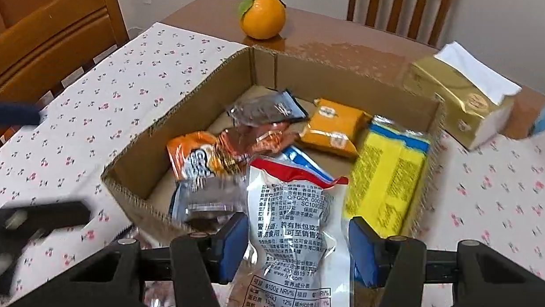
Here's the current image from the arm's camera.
the small orange packet @ (332, 132) span across: 5.7 cm
closer to camera (the green leaf vs the gold tissue pack): The gold tissue pack
the dark packet @ (266, 108) vs the long yellow packet @ (383, 179) farther: The dark packet
farther target (the small orange packet @ (332, 132), the silver snack packet @ (295, 223)): The small orange packet
closer one (the open cardboard box, the wooden table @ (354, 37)): The open cardboard box
